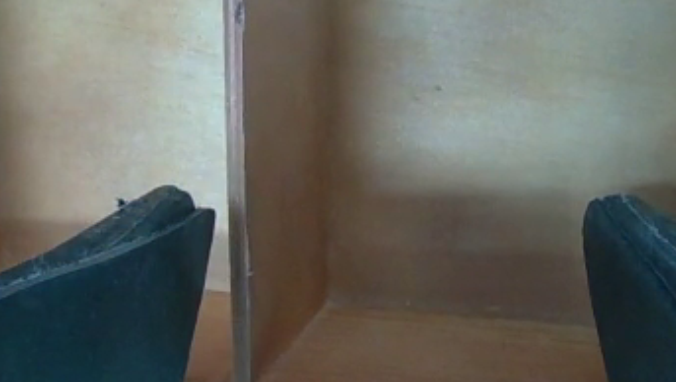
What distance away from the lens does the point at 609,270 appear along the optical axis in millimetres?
134

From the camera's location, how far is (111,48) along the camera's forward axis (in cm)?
19.9

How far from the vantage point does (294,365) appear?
163 mm

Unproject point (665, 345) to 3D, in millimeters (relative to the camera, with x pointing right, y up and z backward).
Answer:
(41, -19, -106)

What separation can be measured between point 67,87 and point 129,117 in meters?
0.017

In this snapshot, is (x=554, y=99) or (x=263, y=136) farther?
(x=554, y=99)

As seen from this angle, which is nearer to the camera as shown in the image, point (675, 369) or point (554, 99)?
point (675, 369)

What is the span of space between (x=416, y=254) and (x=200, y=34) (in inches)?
2.69

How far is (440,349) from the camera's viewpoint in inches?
6.63

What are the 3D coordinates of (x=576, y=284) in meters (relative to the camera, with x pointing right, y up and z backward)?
(0.050, -0.019, -0.178)

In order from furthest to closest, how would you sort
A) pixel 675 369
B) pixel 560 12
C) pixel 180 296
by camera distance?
pixel 560 12
pixel 180 296
pixel 675 369

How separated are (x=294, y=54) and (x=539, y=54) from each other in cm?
5.0

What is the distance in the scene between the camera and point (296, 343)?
17.1 centimetres

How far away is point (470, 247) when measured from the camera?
0.183 meters

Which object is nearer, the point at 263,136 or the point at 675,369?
the point at 675,369

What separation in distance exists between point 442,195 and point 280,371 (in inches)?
1.99

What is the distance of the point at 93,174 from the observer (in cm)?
20.7

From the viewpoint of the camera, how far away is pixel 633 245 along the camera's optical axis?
0.119 metres

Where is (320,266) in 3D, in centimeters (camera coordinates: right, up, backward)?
(-0.3, -1.6, -18.7)

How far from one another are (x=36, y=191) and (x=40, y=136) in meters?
0.014

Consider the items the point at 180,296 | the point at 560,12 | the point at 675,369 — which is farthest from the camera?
the point at 560,12

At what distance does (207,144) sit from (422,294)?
0.192ft

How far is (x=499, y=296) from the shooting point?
18.4 cm
